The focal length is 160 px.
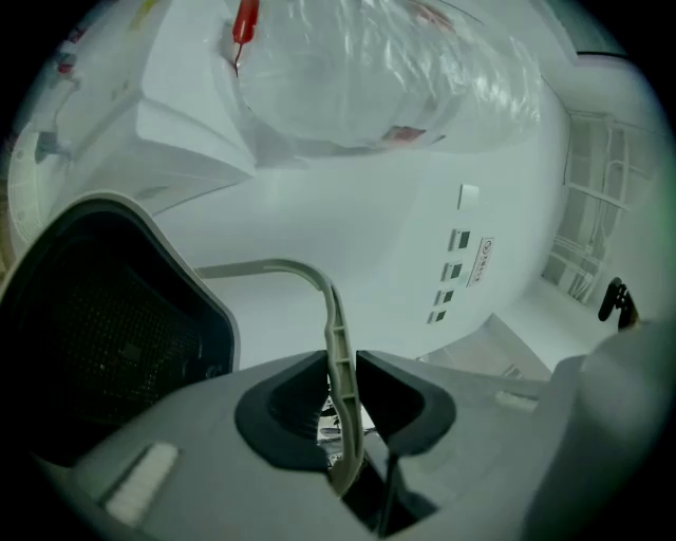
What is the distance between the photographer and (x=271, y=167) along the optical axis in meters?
0.285

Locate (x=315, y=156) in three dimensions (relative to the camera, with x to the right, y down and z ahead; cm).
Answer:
(-5.1, -23.9, 29.5)

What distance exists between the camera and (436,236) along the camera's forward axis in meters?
0.451

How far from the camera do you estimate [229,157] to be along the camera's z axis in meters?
0.199

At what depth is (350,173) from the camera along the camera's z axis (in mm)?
326

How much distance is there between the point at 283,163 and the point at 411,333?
0.780 metres

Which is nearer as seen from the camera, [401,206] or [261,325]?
[401,206]

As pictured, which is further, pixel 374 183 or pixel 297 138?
pixel 374 183

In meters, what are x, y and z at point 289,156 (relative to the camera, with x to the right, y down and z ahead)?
(-0.102, -0.235, 0.283)

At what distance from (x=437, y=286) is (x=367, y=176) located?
480mm

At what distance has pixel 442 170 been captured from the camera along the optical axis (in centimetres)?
35.6

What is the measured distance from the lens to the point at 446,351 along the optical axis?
1167 mm

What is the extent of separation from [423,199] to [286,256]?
0.394m

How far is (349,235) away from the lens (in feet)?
1.290

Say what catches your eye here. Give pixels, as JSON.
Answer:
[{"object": "handle strip", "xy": [340, 350]}]

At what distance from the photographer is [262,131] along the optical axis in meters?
0.227

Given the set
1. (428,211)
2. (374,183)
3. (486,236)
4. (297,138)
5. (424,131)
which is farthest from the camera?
(486,236)

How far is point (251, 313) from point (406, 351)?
2.426 ft
